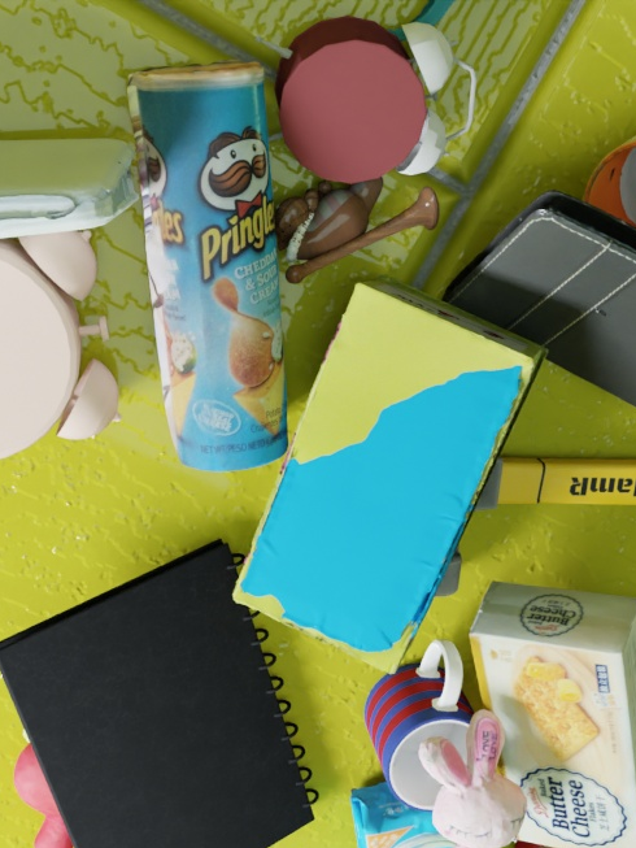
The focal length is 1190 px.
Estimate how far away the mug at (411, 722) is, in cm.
83.1
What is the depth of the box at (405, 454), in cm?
74.3
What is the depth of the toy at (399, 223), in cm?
71.8
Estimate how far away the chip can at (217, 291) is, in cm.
69.6
